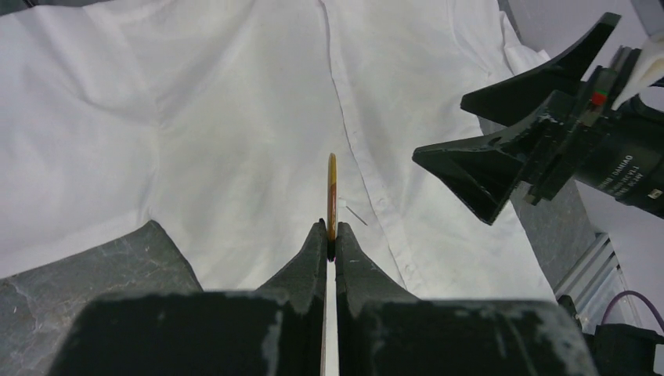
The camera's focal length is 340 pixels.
- Say the depth of the point at <75, 298>. A rough figure will do.
- roughly 25 centimeters
- nearer the camera? the point at <98, 21> or the point at <609, 245>
- the point at <98, 21>
- The point at <584, 99>: more than 8 centimeters from the lens or not? Write 1 for yes and 0 for no.
- 1
- How long would a straight line from the point at <562, 181> to the point at <75, 298> be? A rough figure will do.
- roughly 36 centimeters
- At what distance from the camera does the point at <132, 133> appear? A rough figure will do.
- roughly 27 centimeters
